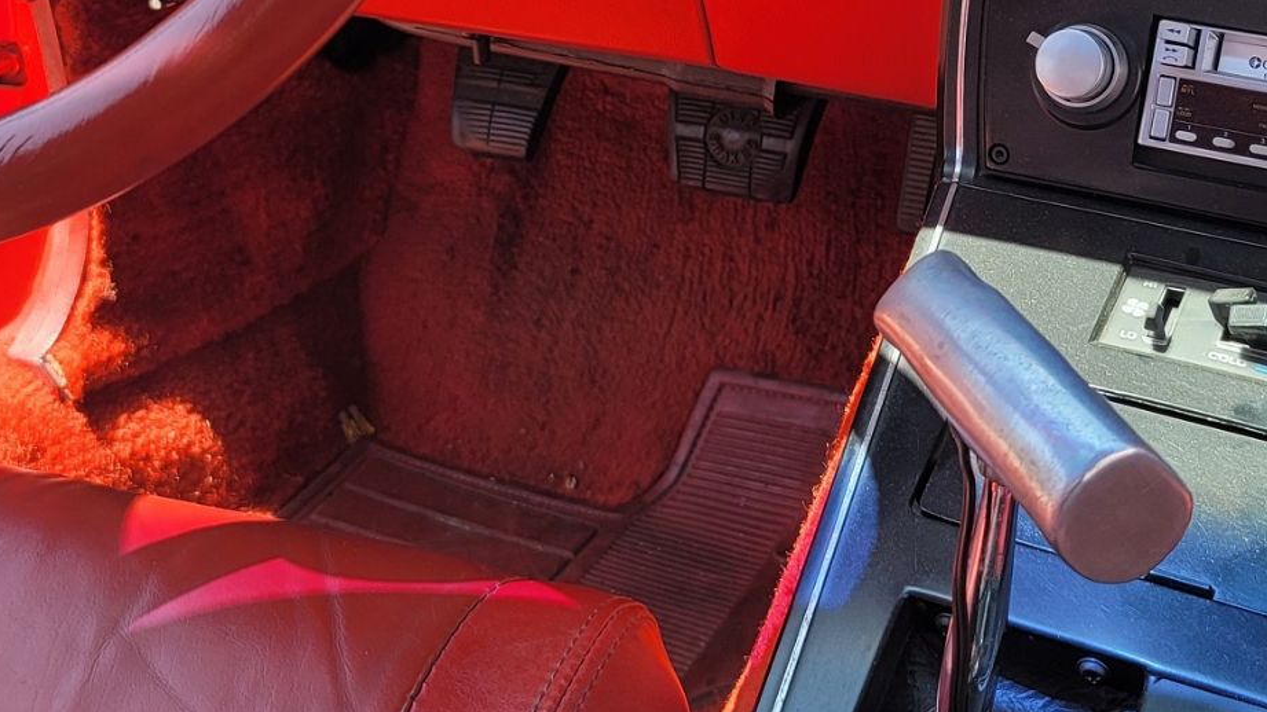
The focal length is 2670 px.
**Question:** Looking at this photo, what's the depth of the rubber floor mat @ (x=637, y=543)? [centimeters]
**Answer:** 123

